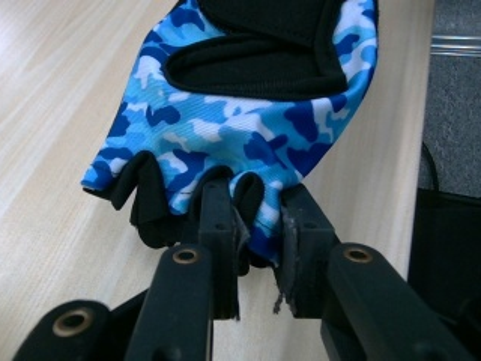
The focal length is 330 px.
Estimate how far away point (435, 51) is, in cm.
90.1
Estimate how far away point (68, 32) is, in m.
0.250
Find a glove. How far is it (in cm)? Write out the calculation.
Location: (250, 75)
Opposite edges: (134, 66), (325, 151)
Size in the image = √((325 - 134)² + (151 - 66)²) = 209 px
True size ≈ 5.9 cm
Distance = focal length × true size / size in the image = 330 × 5.9 / 209 = 9.3 cm
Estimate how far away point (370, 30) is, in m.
0.083
